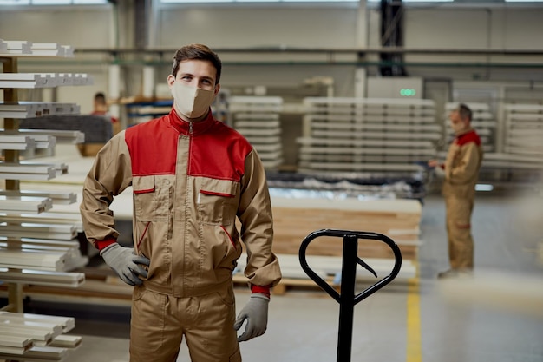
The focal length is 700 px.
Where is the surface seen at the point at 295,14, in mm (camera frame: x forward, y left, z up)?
(15273, -521, 3635)

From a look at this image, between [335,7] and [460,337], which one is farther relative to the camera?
[335,7]

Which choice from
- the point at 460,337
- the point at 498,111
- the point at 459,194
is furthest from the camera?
the point at 498,111

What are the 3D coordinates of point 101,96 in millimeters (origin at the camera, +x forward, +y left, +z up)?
(11984, 2904, 1441)

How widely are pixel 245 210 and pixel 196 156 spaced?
0.33 metres

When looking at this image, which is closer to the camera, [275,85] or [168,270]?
[168,270]

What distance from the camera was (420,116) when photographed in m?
12.6

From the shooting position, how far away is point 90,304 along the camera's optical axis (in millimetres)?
6512

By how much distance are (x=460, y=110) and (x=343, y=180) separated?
287 cm

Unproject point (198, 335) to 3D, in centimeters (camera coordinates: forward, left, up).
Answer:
(304, 32, -67)

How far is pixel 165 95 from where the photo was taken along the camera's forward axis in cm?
1443

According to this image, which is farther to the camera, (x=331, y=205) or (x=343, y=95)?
(x=343, y=95)

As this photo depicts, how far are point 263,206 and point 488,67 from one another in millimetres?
10900

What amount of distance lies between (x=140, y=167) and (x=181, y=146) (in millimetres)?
205

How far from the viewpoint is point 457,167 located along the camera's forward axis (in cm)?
761

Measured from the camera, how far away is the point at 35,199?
4332 mm

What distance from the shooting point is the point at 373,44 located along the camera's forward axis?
48.9 feet

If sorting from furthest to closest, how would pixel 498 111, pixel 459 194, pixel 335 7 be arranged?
pixel 335 7
pixel 498 111
pixel 459 194

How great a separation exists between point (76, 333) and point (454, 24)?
10.9 m

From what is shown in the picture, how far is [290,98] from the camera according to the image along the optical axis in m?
14.4

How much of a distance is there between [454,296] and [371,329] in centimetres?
152

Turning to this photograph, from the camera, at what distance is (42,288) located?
21.4 ft

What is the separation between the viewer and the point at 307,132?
44.5ft
